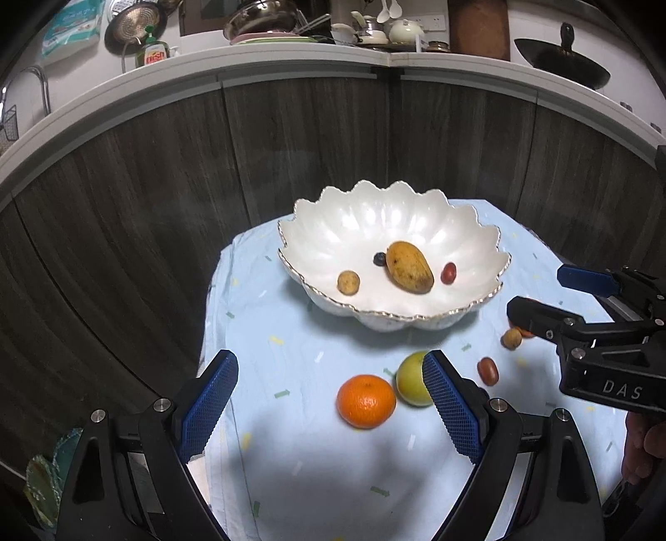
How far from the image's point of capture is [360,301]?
0.931 feet

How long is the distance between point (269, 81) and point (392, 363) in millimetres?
480

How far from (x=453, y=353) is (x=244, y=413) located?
0.689 ft

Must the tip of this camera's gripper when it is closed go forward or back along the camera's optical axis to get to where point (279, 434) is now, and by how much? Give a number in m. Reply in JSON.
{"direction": "forward", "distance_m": 0.054}

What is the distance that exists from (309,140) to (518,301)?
0.487m

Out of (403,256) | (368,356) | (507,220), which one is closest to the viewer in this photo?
(368,356)

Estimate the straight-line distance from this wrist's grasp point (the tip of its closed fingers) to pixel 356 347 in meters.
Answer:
0.125

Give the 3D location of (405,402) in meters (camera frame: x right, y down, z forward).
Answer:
(0.066, 0.106, 0.202)

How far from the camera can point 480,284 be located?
259 mm

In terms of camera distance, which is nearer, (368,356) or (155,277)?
(368,356)

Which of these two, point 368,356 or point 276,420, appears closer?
point 276,420

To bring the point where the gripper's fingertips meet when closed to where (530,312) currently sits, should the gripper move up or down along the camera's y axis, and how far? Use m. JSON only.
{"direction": "up", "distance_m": 0.018}

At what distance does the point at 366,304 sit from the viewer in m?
0.281

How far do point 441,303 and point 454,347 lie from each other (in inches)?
2.27

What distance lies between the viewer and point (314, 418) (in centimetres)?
19.6

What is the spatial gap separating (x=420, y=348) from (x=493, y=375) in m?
0.082

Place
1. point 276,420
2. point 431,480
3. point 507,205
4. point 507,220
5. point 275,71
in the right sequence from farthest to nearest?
point 507,205 > point 507,220 > point 275,71 > point 276,420 > point 431,480

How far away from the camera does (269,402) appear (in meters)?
0.207

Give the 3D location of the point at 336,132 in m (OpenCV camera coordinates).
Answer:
(0.012, -0.334, 0.500)

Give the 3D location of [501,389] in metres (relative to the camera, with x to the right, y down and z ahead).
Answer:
(0.167, 0.104, 0.194)

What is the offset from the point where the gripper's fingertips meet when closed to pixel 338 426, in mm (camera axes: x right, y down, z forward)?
(6, 85, 59)

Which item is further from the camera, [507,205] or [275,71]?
[507,205]

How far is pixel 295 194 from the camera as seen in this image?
0.518m

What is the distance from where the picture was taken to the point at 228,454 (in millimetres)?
167

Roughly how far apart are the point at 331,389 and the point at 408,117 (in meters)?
0.642

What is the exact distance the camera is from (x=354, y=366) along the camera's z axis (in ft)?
0.769

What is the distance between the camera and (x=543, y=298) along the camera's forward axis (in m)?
0.269
